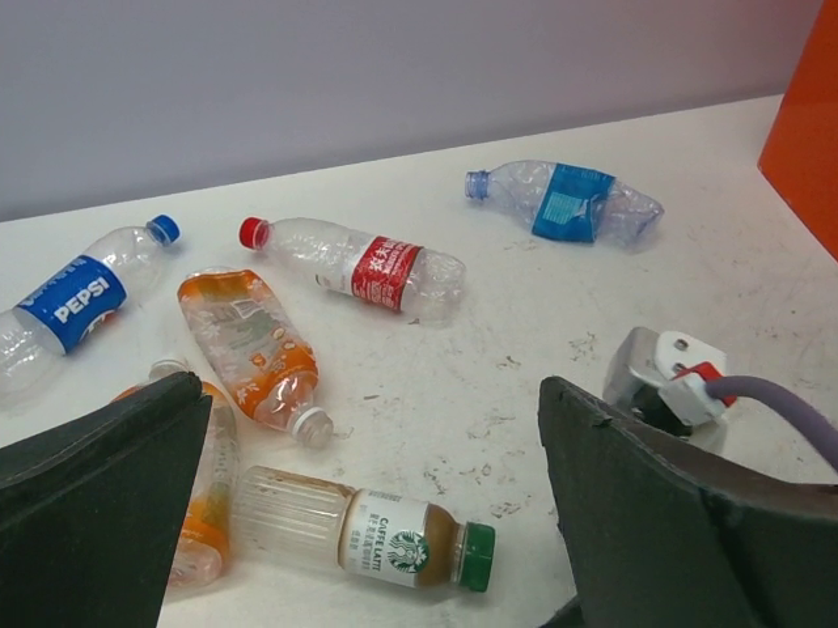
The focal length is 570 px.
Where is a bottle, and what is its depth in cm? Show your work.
Pixel: (389, 537)
Edge pixels: (234, 503), (491, 560)
Size in the image = √((491 − 234)² + (560 − 503)²) = 263 px
Physical size ≈ 16.5 cm
Distance = focal length × physical size / size in the image = 570 × 16.5 / 263 = 35.8 cm
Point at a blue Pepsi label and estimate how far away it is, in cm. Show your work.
Pixel: (80, 295)
Edge pixels: (46, 325), (107, 270)
Size in the image = √((107 − 46)² + (325 − 270)²) = 82 px
Physical size ≈ 7.1 cm
Distance = focal length × physical size / size in the image = 570 × 7.1 / 82 = 49.4 cm
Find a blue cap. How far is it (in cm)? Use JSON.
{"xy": [161, 225], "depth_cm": 58.4}
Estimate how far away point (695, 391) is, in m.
0.22
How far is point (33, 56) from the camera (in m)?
0.56
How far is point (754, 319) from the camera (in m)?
0.51
